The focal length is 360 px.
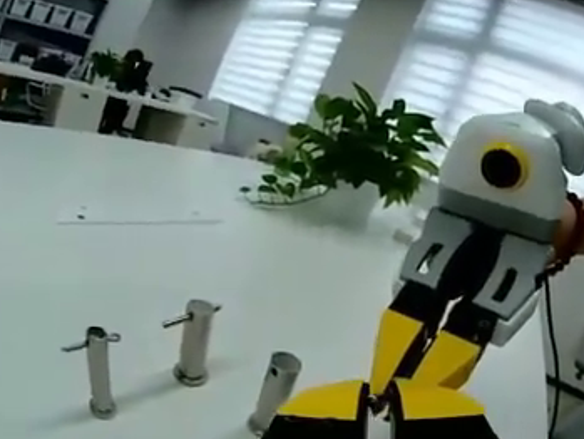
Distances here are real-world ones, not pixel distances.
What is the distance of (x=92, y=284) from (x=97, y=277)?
1.4 centimetres

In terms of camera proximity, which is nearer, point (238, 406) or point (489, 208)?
point (489, 208)

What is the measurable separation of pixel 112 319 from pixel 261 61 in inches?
157.76

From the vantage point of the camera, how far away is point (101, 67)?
2719 mm

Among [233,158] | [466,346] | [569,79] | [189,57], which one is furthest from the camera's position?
[189,57]

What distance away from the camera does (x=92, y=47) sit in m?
3.955

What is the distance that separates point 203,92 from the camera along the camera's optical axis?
4.437 meters

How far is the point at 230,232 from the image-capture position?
23.10 inches

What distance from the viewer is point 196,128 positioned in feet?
10.560

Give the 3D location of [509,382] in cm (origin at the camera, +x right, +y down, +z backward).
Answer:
(26.9, 21.5, -35.8)

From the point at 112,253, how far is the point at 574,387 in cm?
277.0

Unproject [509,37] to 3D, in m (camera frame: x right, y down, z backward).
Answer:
(1.621, -1.471, -2.136)

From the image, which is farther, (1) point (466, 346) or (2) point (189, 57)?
(2) point (189, 57)

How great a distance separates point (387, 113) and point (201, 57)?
4473 millimetres

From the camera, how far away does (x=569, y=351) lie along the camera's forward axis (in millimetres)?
1764

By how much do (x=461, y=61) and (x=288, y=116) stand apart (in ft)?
5.711

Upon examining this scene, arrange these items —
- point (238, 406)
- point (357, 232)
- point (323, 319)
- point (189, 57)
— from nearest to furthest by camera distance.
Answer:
1. point (238, 406)
2. point (323, 319)
3. point (357, 232)
4. point (189, 57)

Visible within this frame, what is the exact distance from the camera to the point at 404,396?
0.295 feet

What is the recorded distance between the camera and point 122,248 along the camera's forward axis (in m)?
0.400

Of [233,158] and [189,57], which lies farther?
[189,57]

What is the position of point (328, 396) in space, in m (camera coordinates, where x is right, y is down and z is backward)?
(0.009, 0.052, -0.095)

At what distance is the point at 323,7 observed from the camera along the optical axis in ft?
10.935

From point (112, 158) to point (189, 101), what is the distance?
124.25 inches
